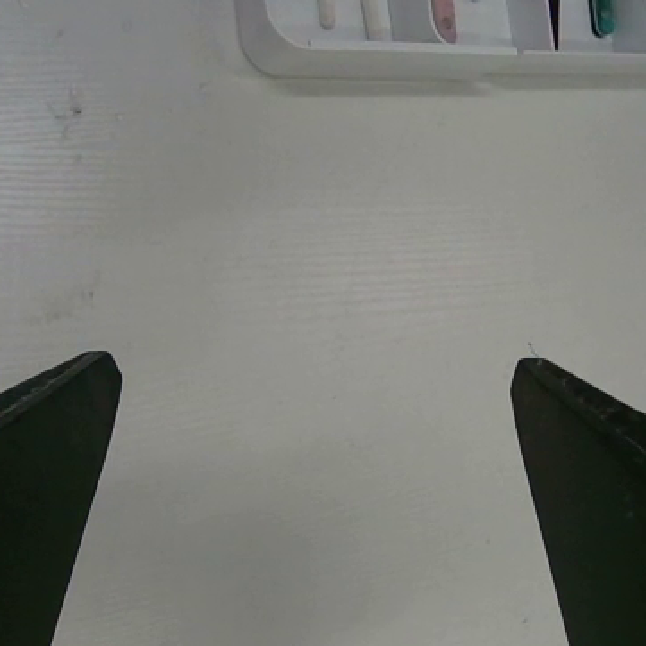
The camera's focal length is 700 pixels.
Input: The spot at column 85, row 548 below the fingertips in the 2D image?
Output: yes
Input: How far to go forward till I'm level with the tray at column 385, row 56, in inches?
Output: roughly 8.6 inches
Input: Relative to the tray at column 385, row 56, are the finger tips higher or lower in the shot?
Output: lower
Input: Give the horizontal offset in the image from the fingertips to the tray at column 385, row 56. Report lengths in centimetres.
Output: 2.5 centimetres right
